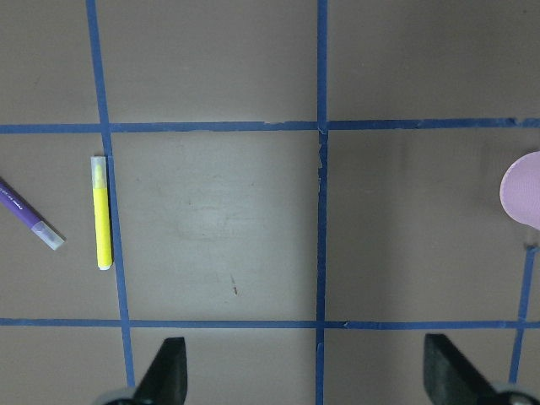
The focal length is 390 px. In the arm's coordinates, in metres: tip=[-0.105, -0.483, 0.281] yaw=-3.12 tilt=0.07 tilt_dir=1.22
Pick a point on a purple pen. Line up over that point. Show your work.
Purple pen: pixel (10, 200)
Going straight down, the gripper lands at: (291, 208)
Error right in the image ≈ -0.323 m
Error up in the image ≈ 0.016 m
Image right, in the arm's axes = (cos(yaw), sin(yaw)) = (cos(-3.12), sin(-3.12)) = (-1.000, -0.022)
Image up, in the arm's axes = (-sin(yaw), cos(yaw)) = (0.022, -1.000)
Move = error right × image right + error up × image up = -0.323 × (-1.000, -0.022) + 0.016 × (0.022, -1.000) = (0.323, -0.009) m
Target = tip + move = (-0.105, -0.483) + (0.323, -0.009) = (0.218, -0.492) m
Distance to move = √(0.323² + (-0.009)²) = 0.323 m
Lined up already (within 0.02 m)? 0.323 ≥ 0.02, so no
